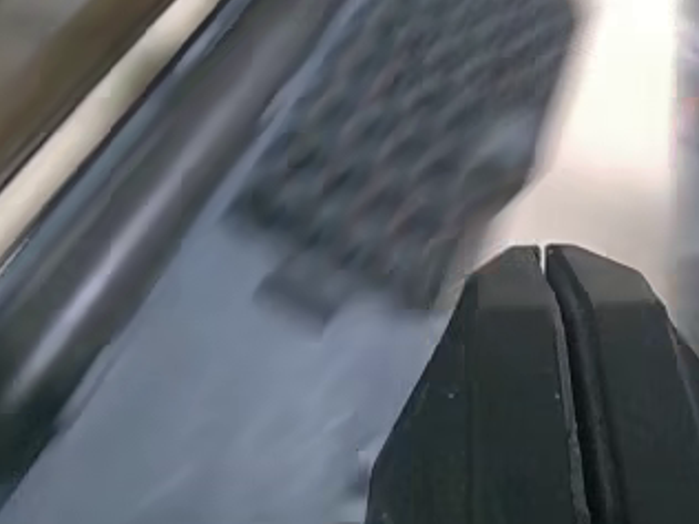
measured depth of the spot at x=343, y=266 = 17.4 cm
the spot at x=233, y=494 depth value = 14.9 cm
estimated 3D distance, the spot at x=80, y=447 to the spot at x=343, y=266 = 5.7 cm
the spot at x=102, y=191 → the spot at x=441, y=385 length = 11.3 cm
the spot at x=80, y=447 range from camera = 14.6 cm
